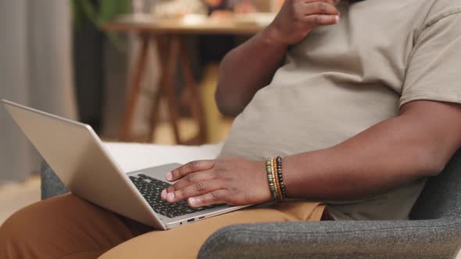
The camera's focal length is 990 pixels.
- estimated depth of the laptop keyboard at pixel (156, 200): 1.98 metres
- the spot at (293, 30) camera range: 2.19 metres
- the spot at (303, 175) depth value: 1.94 metres
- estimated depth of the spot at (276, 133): 2.09 metres
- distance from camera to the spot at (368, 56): 2.06 metres
